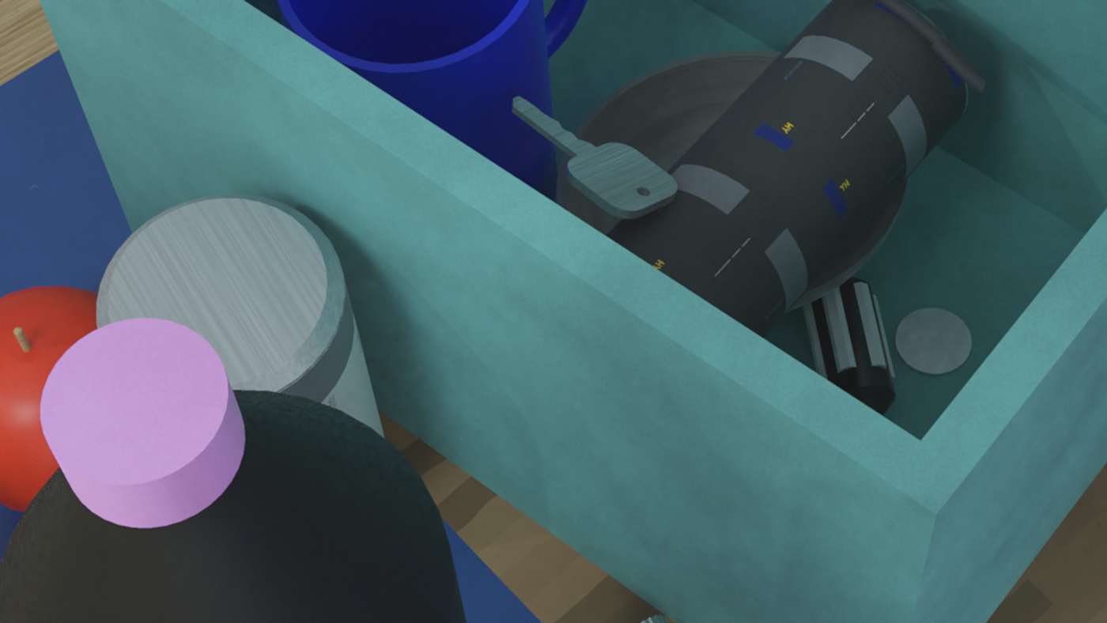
**From where this photo was taken, how far away is the screwdriver at (852, 344)? No need to be exact. Reply in plain English.**
The screwdriver at (852, 344) appears at a camera distance of 678 millimetres.

**How far off is the coin at (933, 341) from whoever took this picture? No need to be exact. Reply in plain English.**
Measured from the camera, the coin at (933, 341) is 699 millimetres away.

**In this picture, how far from the camera is the key at (605, 168)? No need to be exact. Reply in plain English.**
The depth of the key at (605, 168) is 621 millimetres.

**Taking depth into account, what's the distance between the key at (605, 168) and the coin at (933, 341)? No need to be exact. Reply in plain English.**
Taking depth into account, the key at (605, 168) and the coin at (933, 341) are 140 millimetres apart.

**For this image, is the can at (800, 163) less than 900 millimetres away from the camera?**
yes

**What depth does the camera see the surface at (466, 582) at? No need to be exact. Reply in plain English.**
From the viewpoint of this photo, the surface at (466, 582) is 671 millimetres away.

